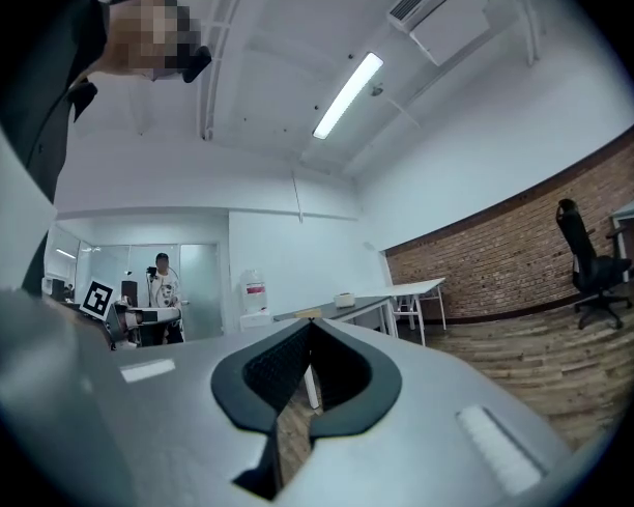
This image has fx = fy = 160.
Q1. Depth order question: does point x=203, y=290 come after point x=343, y=159 going away from the camera?
A1. yep

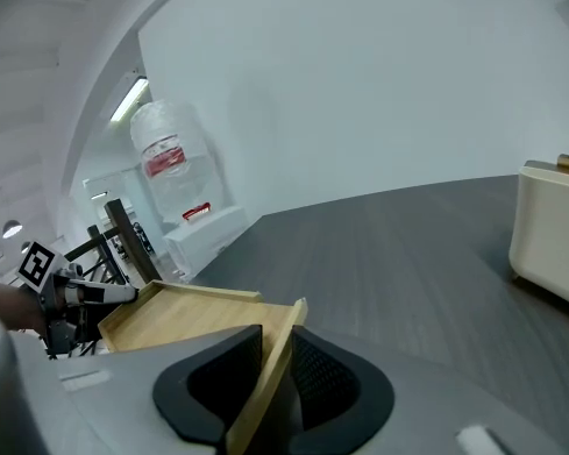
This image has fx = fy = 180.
Q2. Depth order question: does point x=132, y=205 come after point x=335, y=325 going away from the camera?
A2. yep

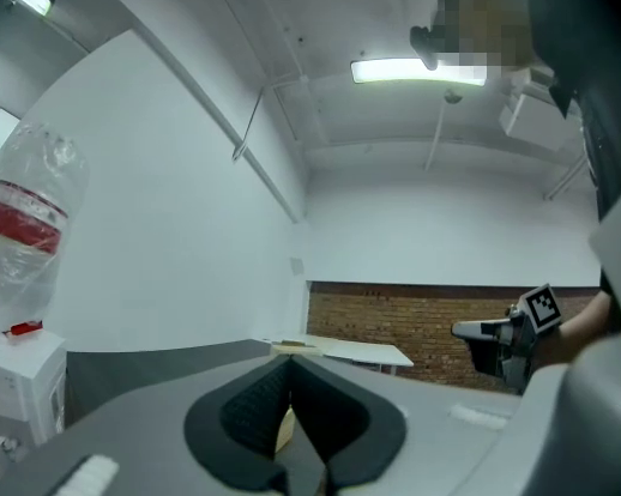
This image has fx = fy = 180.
Q3. Depth order question: does point x=142, y=358 come after point x=219, y=295 going away from the camera?
A3. nope

